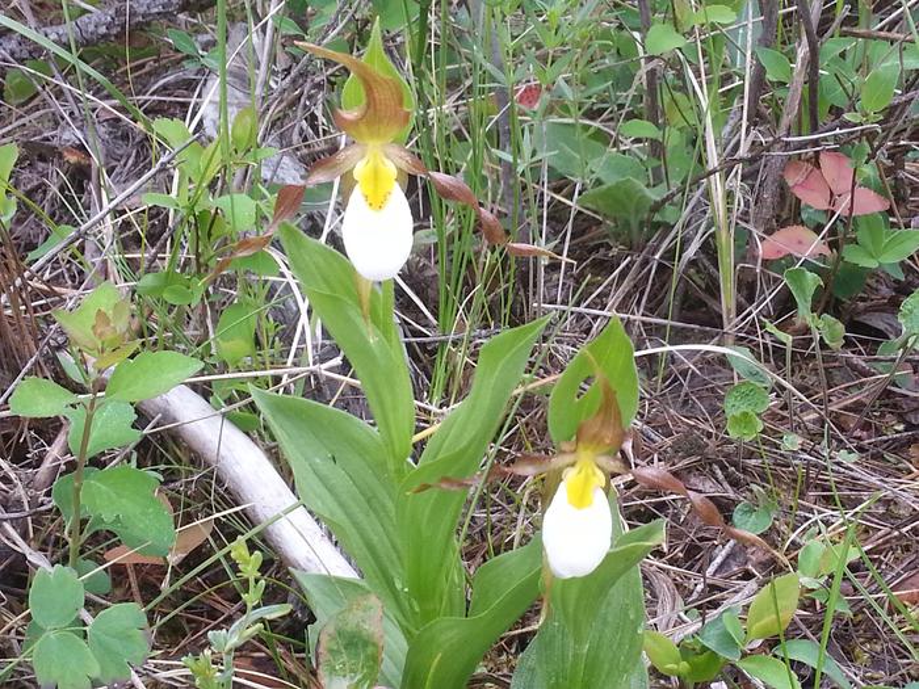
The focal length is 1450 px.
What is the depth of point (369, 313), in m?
0.62
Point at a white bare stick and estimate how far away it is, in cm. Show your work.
Location: (248, 482)
Edge pixels: (167, 393), (345, 576)
Size in pixels = √((345 - 167)² + (576 - 393)²) = 255 px
Actual size ≈ 12.8 cm
Depth = focal length × actual size / size in pixels = 1450 × 12.8 / 255 = 72.8 cm
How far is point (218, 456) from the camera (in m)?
0.73
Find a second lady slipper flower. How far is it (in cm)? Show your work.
Location: (582, 492)
Edge pixels: (563, 576), (603, 377)
Size in pixels = √((603 - 563)² + (576 - 377)²) = 203 px
Actual size ≈ 8.0 cm
Depth = focal length × actual size / size in pixels = 1450 × 8.0 / 203 = 57.1 cm
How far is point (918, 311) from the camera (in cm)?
75.6
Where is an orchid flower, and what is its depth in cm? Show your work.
Location: (384, 166)
Edge pixels: (341, 53), (410, 252)
Size in pixels = √((410 - 341)² + (252 - 53)²) = 211 px
Actual size ≈ 8.8 cm
Depth = focal length × actual size / size in pixels = 1450 × 8.8 / 211 = 60.5 cm
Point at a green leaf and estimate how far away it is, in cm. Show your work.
Location: (454, 463)
Edge pixels: (420, 624), (510, 330)
Size in pixels = √((510 - 420)² + (624 - 330)²) = 307 px
Actual size ≈ 13.3 cm
Depth = focal length × actual size / size in pixels = 1450 × 13.3 / 307 = 62.8 cm
